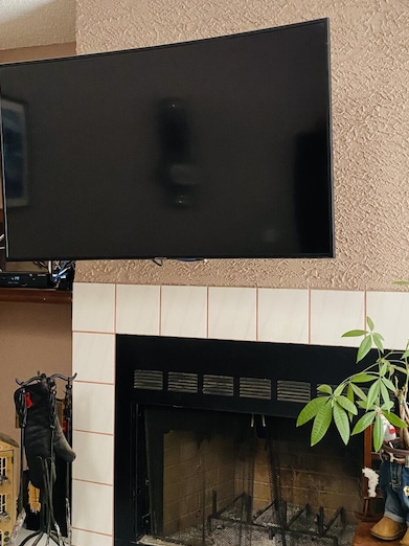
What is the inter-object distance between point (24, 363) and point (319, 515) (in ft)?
5.16

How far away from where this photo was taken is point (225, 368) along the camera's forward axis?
241 centimetres

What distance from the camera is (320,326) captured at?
227cm

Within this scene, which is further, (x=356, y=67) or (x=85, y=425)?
(x=85, y=425)

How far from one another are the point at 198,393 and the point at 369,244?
809 millimetres

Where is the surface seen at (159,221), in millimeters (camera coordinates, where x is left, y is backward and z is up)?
(140, -2157, 163)

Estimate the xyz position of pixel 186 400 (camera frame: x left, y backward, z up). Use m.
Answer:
(0.06, -2.48, -0.46)

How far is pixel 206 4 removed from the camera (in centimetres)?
243

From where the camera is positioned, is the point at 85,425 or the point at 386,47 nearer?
the point at 386,47

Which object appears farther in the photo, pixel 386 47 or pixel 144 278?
pixel 144 278

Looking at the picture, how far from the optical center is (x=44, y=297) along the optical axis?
2798 mm

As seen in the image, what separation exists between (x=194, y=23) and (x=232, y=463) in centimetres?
160

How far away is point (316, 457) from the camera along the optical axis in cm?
238

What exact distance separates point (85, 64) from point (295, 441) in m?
1.45

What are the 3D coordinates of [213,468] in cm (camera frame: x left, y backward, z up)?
(-4, -254, -72)

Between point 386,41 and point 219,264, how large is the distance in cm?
93

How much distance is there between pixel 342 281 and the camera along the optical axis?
224 cm

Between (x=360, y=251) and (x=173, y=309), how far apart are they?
0.72 metres

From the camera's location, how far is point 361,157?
7.21ft

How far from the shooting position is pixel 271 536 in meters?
2.45

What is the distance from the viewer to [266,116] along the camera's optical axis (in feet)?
6.45
